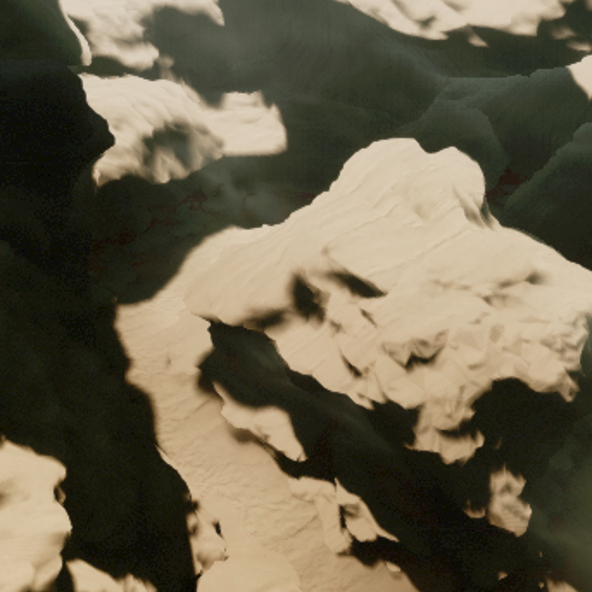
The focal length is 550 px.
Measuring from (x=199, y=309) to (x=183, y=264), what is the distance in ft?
31.7

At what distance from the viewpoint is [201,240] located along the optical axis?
33.9 metres

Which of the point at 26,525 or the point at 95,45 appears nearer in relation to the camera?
the point at 26,525

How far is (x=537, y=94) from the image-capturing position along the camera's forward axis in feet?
192

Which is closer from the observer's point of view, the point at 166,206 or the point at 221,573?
the point at 221,573

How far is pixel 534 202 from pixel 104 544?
127ft

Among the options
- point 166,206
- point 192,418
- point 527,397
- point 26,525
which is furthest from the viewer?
point 166,206

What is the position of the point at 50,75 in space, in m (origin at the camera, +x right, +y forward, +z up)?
(-8.64, 19.48, 7.59)

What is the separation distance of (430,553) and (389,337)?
7.16 m

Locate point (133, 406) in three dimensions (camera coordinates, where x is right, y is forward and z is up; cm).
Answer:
(-646, 2089, -442)

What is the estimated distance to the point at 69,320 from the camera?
1632cm

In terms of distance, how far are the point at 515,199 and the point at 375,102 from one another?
40.3 feet

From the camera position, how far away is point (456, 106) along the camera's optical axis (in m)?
53.8

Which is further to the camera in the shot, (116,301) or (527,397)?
(116,301)

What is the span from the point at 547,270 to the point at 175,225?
20.6 m

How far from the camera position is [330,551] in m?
17.3

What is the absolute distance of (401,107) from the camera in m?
40.8

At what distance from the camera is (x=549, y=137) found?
5658cm

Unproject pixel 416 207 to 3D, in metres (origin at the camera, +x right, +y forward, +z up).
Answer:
(5.07, 25.27, 3.63)

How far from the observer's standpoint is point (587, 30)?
32.3 m

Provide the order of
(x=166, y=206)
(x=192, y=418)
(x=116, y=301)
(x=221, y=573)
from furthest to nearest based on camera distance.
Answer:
1. (x=166, y=206)
2. (x=116, y=301)
3. (x=192, y=418)
4. (x=221, y=573)

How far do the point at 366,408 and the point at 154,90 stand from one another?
25977 millimetres

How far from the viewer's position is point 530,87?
59.4 metres
